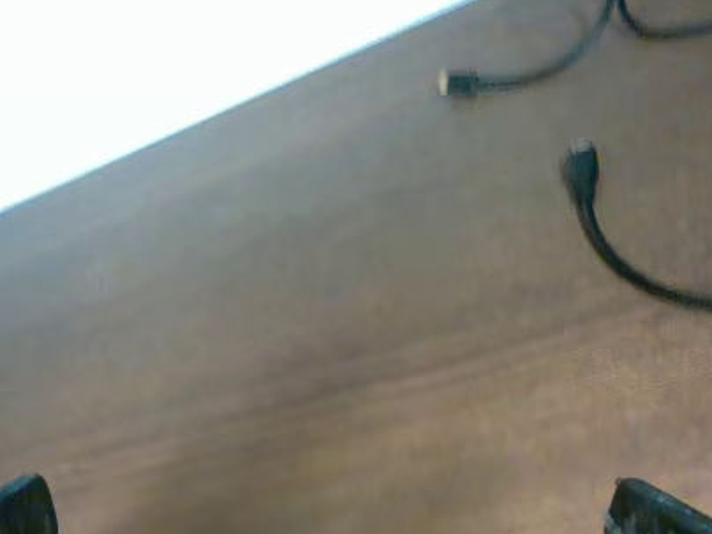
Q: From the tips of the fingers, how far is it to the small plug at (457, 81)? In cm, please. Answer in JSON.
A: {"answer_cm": 40.2}
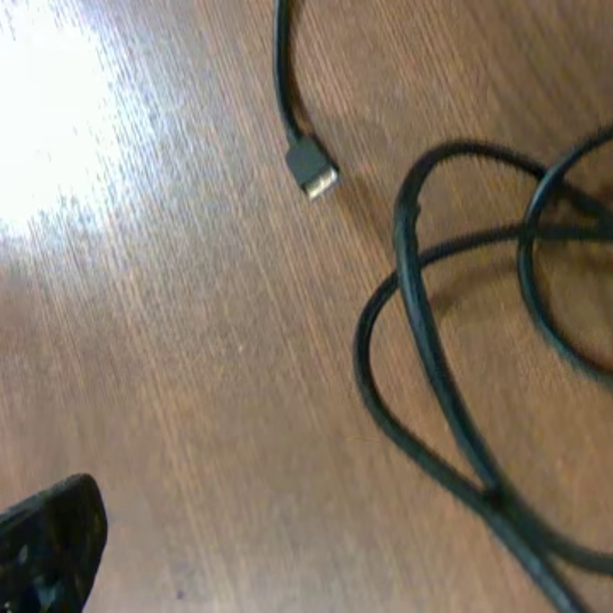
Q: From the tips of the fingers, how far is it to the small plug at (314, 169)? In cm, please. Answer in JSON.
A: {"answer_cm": 14.9}
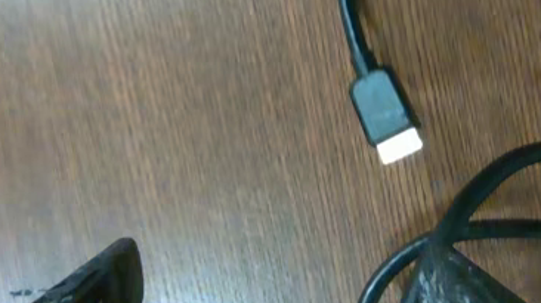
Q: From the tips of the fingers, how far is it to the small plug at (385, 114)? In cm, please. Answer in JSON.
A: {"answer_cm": 6.1}
